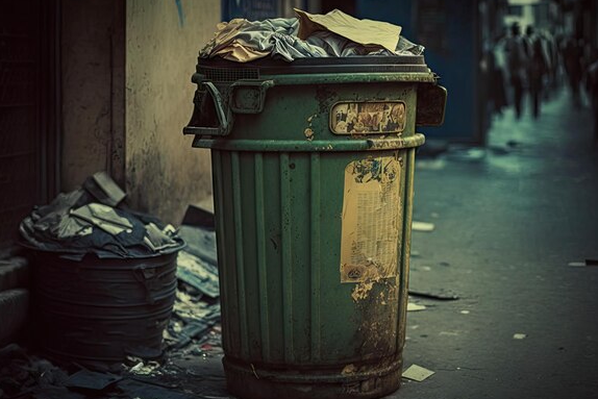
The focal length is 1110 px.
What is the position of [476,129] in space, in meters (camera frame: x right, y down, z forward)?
(2.67, -1.05, 16.76)

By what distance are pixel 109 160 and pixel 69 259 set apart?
1.07 meters

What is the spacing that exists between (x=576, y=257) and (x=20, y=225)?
4.20 metres

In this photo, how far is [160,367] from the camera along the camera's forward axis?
17.5ft

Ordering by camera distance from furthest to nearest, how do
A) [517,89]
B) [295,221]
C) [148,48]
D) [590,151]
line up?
[517,89], [590,151], [148,48], [295,221]

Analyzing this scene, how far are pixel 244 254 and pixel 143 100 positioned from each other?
2.05m

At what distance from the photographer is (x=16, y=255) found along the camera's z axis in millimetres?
5544

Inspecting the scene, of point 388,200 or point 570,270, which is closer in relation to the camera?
point 388,200

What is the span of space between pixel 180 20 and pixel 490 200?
4884mm

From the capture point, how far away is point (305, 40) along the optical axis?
4742mm

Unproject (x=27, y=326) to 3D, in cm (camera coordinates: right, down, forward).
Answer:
(-132, 62, 542)

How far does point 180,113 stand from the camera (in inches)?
281

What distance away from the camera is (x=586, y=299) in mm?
6715

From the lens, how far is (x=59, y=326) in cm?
528

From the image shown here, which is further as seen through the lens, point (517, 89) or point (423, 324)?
point (517, 89)

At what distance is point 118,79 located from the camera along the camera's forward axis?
19.9 feet

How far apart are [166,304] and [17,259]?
0.76 metres

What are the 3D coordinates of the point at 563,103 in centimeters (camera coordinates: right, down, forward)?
(753, -273, 3175)

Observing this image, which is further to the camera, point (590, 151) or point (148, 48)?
point (590, 151)

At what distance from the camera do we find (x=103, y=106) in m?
6.08

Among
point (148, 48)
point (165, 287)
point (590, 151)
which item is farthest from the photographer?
point (590, 151)

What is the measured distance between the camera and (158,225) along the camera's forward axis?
5651mm

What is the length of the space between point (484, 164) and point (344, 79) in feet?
34.6
